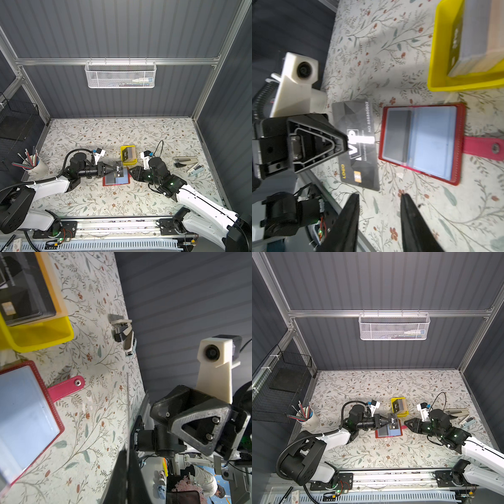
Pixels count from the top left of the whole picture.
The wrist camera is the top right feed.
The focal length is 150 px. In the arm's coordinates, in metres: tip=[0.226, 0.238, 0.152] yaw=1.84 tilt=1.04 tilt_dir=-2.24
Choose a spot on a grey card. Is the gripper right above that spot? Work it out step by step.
Grey card: at (398, 135)
Spot straight below the gripper: (460, 185)
Gap right in the picture ≈ -0.094 m
Gap up in the picture ≈ 0.075 m
Picture right, in the arm's axes = (cos(yaw), sin(yaw)) = (cos(1.84), sin(1.84)) = (-0.266, 0.964)
Picture up, in the arm's axes = (-sin(yaw), cos(yaw)) = (-0.964, -0.266)
Move = gap right · picture right + gap up · picture up = -0.094 · (-0.266, 0.964) + 0.075 · (-0.964, -0.266) = (-0.047, -0.111) m
New position = tip + move = (0.226, 0.238) + (-0.047, -0.111) = (0.179, 0.127) m
Length of the move = √((-0.047)² + (-0.111)²) = 0.121 m
Lined up (within 0.02 m)? 0.121 ≥ 0.02, so no
